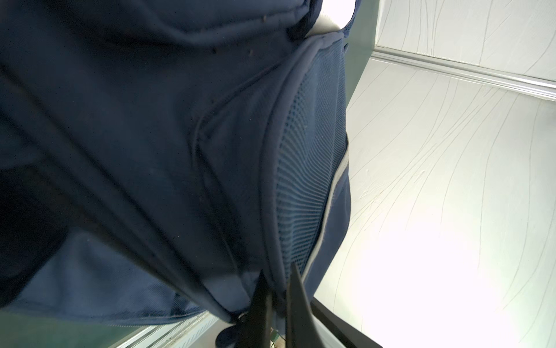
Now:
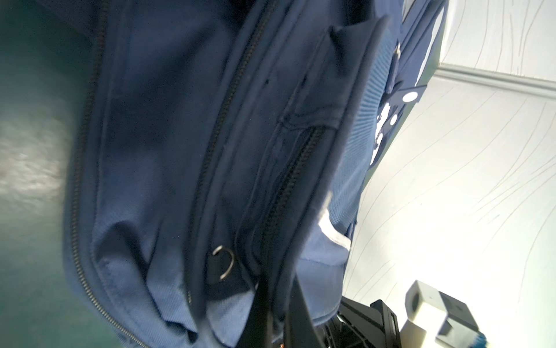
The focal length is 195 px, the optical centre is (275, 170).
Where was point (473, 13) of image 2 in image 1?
out of view
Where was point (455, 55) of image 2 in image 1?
[386, 38]
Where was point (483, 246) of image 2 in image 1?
[414, 198]
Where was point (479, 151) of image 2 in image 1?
[408, 121]
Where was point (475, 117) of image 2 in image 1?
[403, 92]
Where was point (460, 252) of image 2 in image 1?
[399, 206]
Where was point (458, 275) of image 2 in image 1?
[399, 225]
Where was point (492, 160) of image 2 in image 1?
[417, 128]
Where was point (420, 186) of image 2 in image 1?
[366, 156]
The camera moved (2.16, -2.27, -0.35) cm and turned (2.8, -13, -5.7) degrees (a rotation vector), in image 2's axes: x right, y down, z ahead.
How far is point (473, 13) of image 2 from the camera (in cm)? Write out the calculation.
Match in image 1: out of view, so can't triangulate
Depth by eye ~ 44.2 cm
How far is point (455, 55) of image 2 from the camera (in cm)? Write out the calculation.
Match in image 1: (386, 38)
Lens distortion: small, but non-square pixels can throw off triangulation
Depth by eye ~ 56.6 cm
